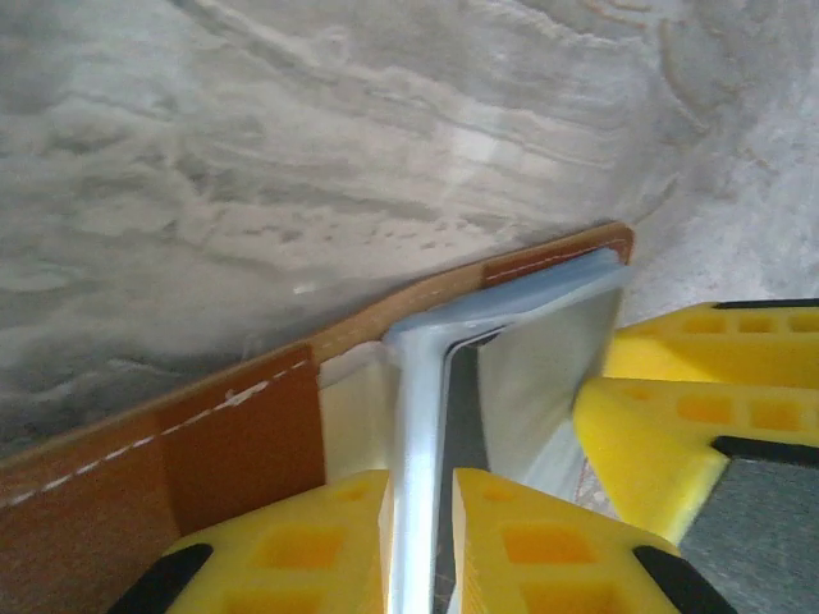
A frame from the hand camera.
Move the end effector until it points at the pale inner leaf near (416,422) — how far in each direction, sideways and vertical? Report lengths in mm.

1 mm left / 13 mm up

Distance from the jaw tips to the pale inner leaf near (416,422) along the approach axis? Report lengths in mm.

~6 mm

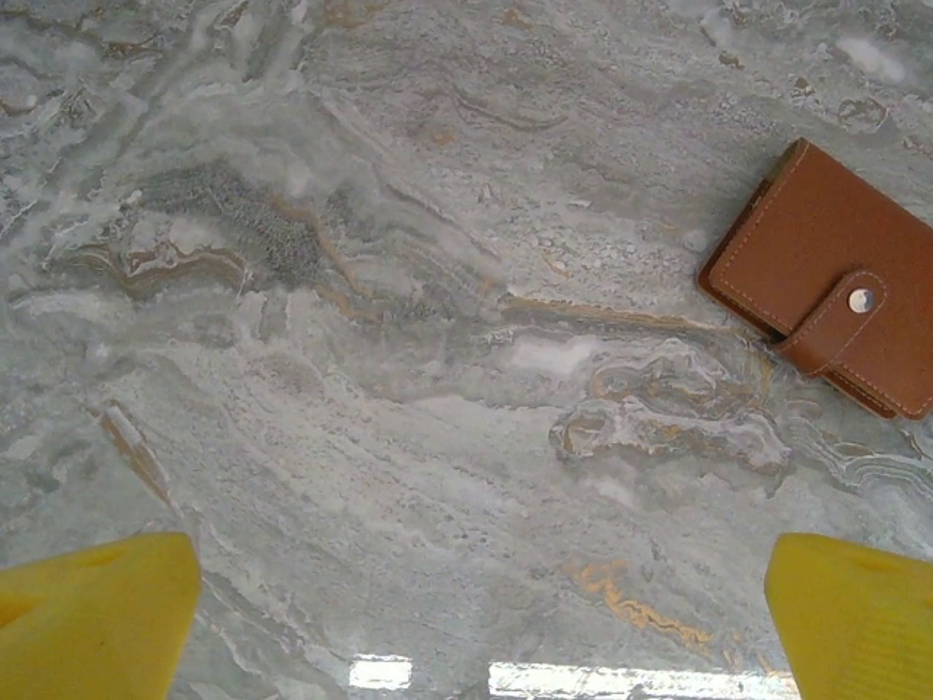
Distance from the jaw tips to the card holder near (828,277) along the approach axis? Report lengths in mm.

~154 mm

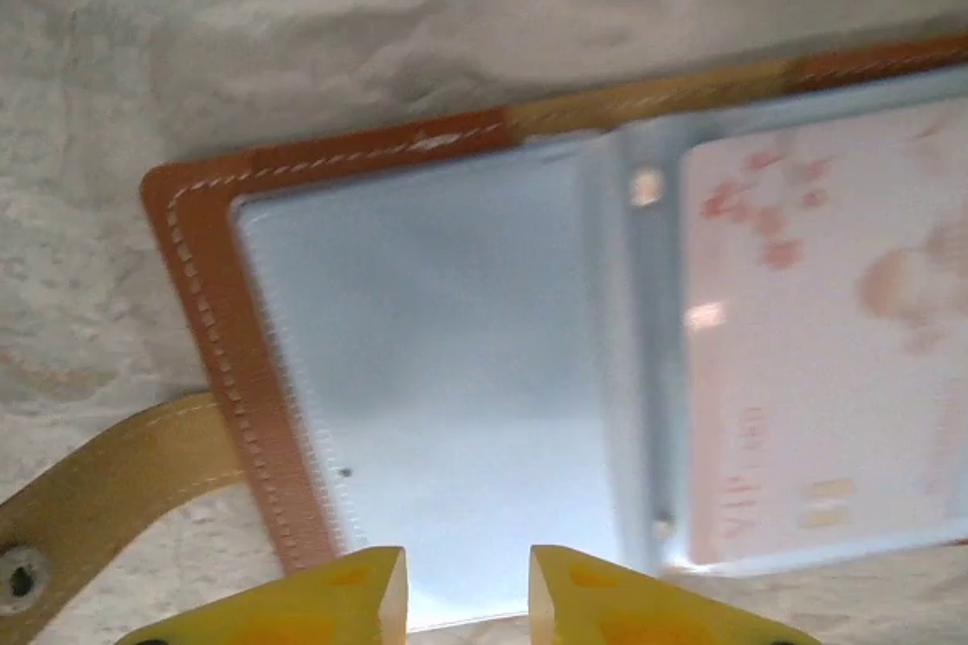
Distance from the jaw tips to the card holder near (209,293) along the approach axis? Report lengths in mm.

~33 mm

